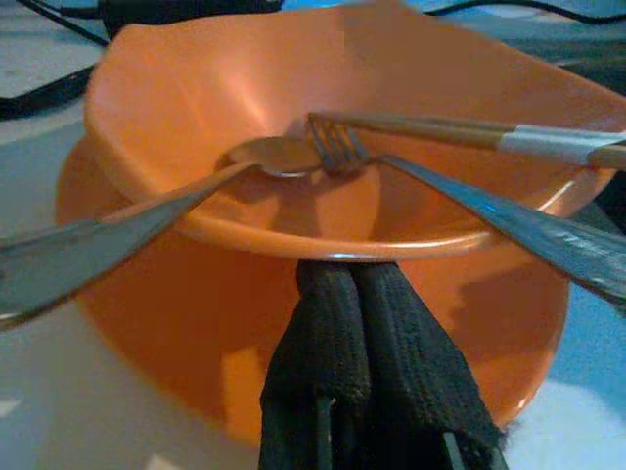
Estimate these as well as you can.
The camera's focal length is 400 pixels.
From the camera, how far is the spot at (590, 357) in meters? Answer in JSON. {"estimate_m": 0.144}
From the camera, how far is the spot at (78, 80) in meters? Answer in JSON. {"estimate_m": 0.264}
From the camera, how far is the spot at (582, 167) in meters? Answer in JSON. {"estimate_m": 0.103}
